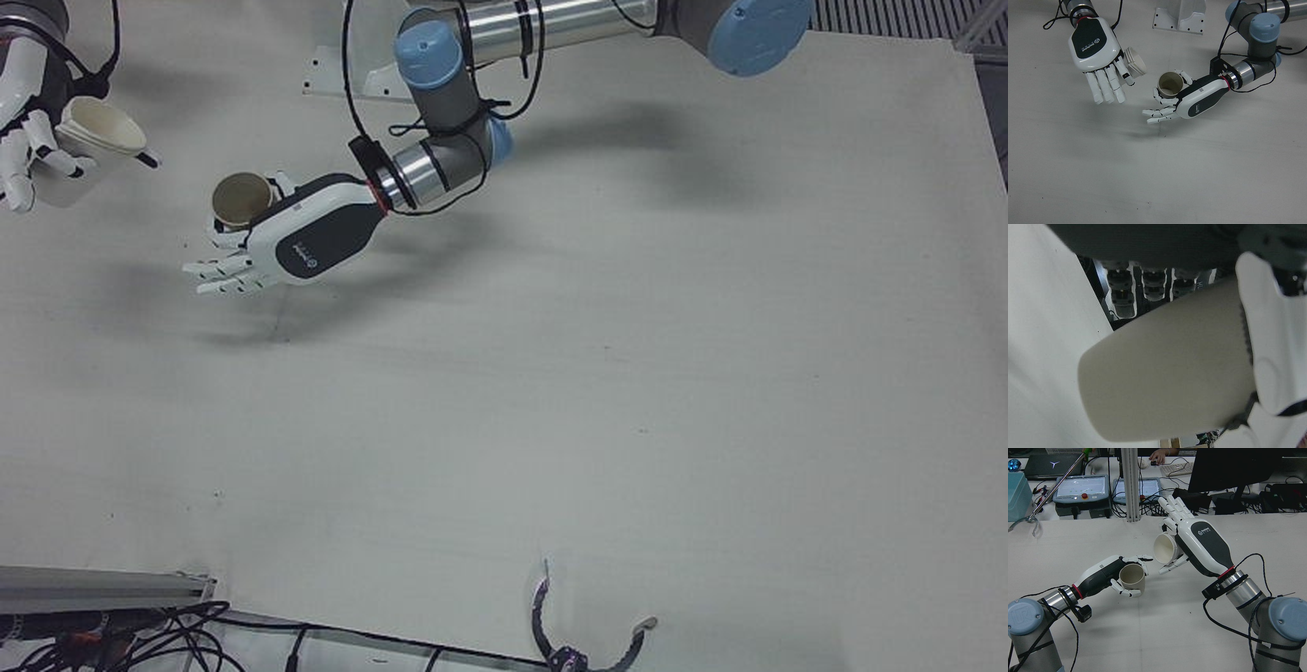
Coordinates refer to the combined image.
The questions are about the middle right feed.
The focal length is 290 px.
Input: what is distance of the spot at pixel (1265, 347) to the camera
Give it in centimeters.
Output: roughly 8.0 centimeters
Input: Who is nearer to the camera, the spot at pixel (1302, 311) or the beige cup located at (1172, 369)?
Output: the spot at pixel (1302, 311)
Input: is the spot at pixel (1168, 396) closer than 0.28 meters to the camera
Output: yes
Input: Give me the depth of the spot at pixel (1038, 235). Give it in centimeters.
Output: roughly 47.8 centimeters
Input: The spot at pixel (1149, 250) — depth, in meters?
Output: roughly 0.087 meters
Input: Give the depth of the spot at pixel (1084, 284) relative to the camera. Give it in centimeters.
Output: roughly 67.0 centimeters
